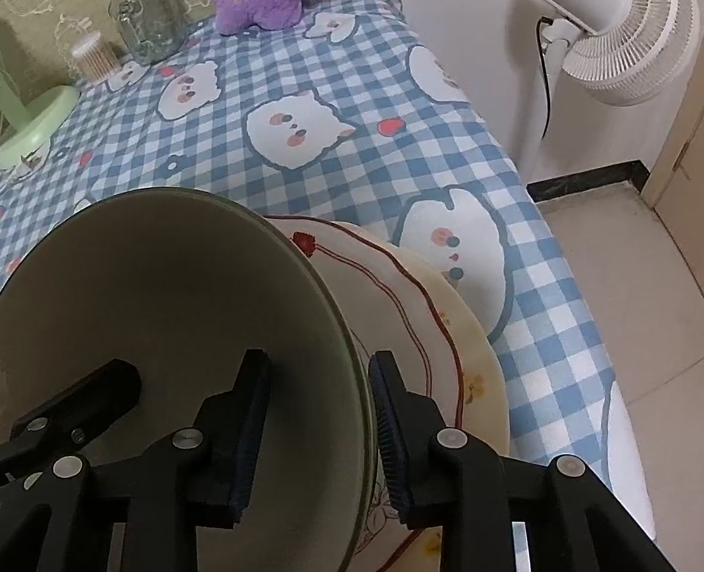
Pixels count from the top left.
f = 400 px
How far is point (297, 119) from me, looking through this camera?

31.6 cm.

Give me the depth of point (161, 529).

5.2 cm.

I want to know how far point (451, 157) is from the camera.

27.0 cm.

